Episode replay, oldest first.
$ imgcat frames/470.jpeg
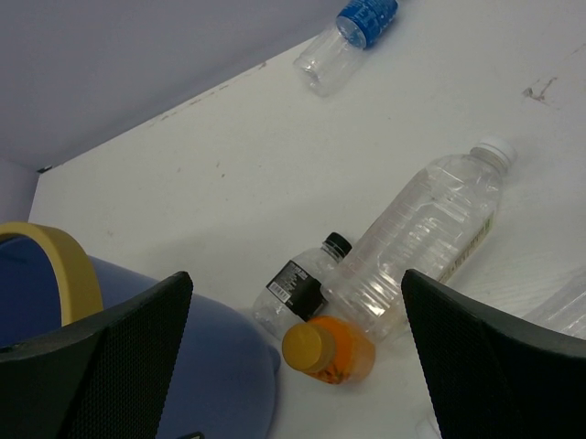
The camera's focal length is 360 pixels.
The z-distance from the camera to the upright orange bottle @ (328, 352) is thirty centimetres.
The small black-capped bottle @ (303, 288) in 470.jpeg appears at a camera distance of thirty-nine centimetres.
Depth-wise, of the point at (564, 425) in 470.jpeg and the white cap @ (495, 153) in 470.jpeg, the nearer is the point at (564, 425) in 470.jpeg.
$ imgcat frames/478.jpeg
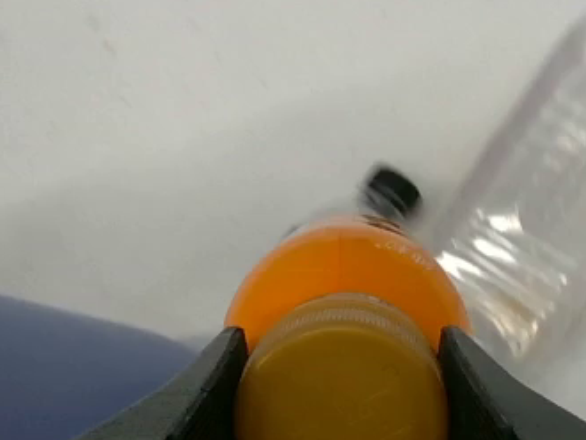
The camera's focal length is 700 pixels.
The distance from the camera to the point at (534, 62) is forty centimetres.
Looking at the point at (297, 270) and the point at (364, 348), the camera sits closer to the point at (364, 348).
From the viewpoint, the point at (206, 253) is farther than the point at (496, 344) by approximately ten centimetres.
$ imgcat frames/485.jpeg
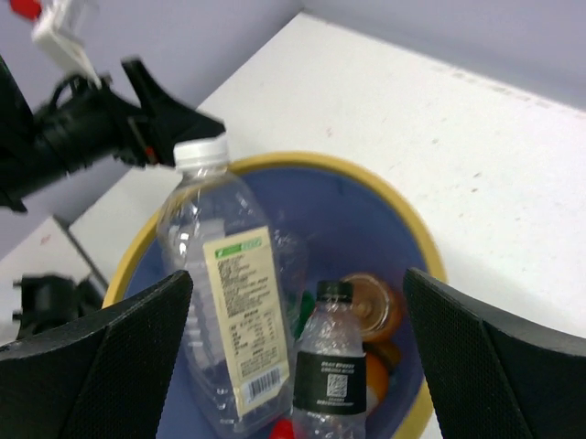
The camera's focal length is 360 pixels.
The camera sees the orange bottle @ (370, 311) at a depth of thirty-three centimetres.
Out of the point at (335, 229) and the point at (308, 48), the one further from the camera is the point at (308, 48).
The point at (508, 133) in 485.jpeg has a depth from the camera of fifty-six centimetres.
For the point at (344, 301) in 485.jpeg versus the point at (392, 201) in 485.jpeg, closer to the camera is the point at (392, 201) in 485.jpeg.
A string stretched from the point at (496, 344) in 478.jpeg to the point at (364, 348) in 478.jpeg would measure twenty-six centimetres.
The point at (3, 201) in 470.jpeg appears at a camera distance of eighty-four centimetres.
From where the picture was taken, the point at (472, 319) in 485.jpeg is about nine centimetres away.
